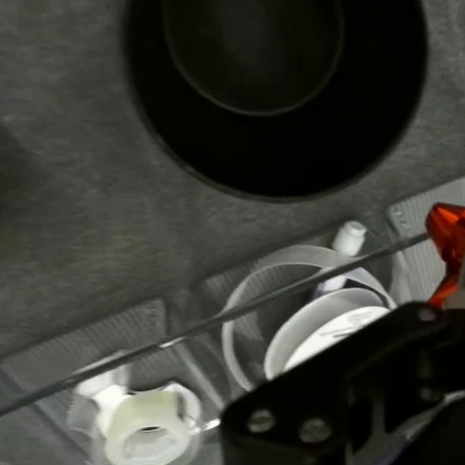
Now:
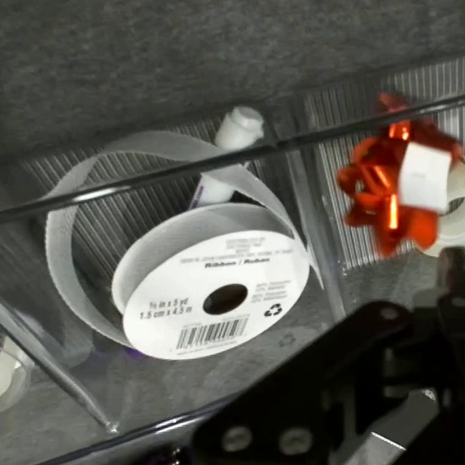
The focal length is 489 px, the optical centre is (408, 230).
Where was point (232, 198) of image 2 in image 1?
[346, 285]
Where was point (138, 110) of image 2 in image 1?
[280, 233]
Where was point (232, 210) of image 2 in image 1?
[348, 294]
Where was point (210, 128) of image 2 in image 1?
[328, 239]
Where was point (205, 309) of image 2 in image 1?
hidden
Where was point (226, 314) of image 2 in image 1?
hidden
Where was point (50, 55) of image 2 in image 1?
[230, 206]
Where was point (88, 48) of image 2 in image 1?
[253, 198]
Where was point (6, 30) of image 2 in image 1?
[206, 196]
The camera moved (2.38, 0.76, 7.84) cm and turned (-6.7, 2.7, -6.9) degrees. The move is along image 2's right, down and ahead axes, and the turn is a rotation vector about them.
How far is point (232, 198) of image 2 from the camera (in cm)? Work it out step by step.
In image 1: (346, 285)
Lens distortion: small
Corrected for the turn = (346, 285) rotated by (6.7, -2.7, 6.9) degrees = (320, 219)
Disparity in x = 320 - 232 = 88 px
Pixels from centre = 320 - 408 = -88 px
Depth = (focal length * move right - pixels from centre * move ahead) / disparity = (489 * 2.38 - (-88) * 7.84) / 88 = (1163.82 - (-689.92)) / 88 = 1853.74 / 88 = 21.1 cm
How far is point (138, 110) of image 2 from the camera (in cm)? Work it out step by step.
In image 1: (280, 233)
Lens distortion: small
Corrected for the turn = (280, 233) rotated by (6.7, -2.7, 6.9) degrees = (258, 158)
Disparity in x = 258 - 138 = 120 px
Pixels from centre = 258 - 408 = -150 px
Depth = (focal length * move right - pixels from centre * move ahead) / disparity = (489 * 2.38 - (-150) * 7.84) / 120 = (1163.82 - (-1176)) / 120 = 2339.82 / 120 = 19.5 cm
